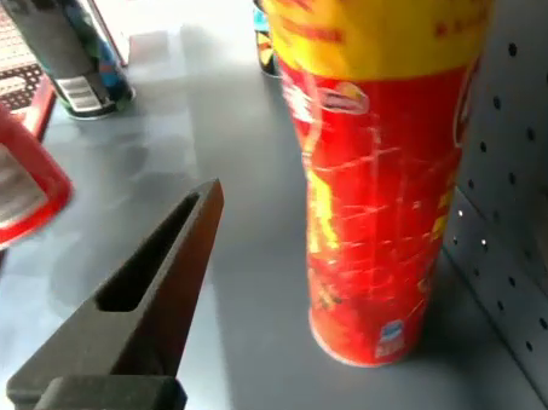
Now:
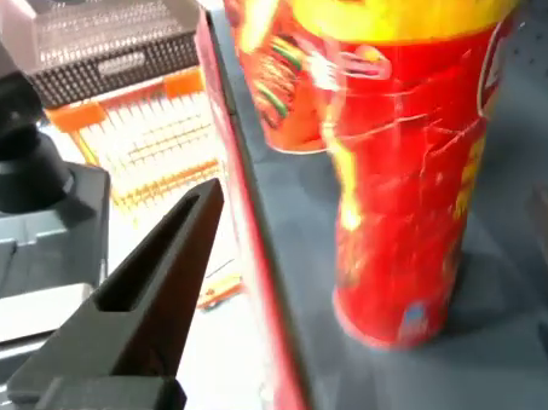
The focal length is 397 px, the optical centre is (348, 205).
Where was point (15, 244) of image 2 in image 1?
out of view
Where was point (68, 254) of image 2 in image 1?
out of view
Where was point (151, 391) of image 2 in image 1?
on the gripper
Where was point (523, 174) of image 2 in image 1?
hidden
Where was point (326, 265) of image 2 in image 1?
hidden
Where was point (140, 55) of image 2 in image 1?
[19, 77]
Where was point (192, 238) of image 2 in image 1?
on the gripper
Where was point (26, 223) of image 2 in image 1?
out of view
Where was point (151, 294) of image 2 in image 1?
on the gripper
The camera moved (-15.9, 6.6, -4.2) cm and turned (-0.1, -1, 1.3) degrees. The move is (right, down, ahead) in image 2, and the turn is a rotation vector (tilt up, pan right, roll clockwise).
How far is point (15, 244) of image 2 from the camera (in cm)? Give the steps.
Match in image 1: out of view, so can't triangulate
Depth by eye ≈ 43.6 cm
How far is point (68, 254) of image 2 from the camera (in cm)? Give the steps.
Match in image 1: out of view, so can't triangulate
Depth by eye ≈ 43.8 cm
